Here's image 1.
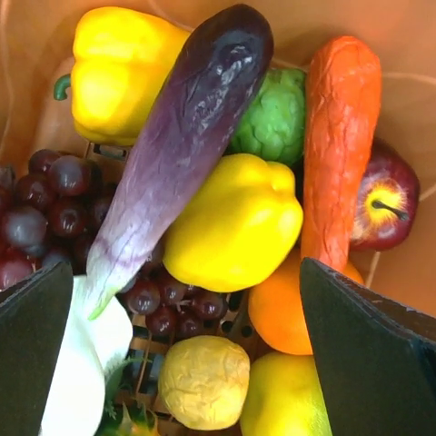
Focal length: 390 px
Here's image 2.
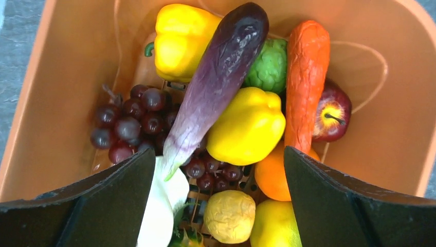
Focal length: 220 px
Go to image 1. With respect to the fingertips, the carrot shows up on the right side of the frame.
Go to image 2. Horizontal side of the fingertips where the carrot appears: right
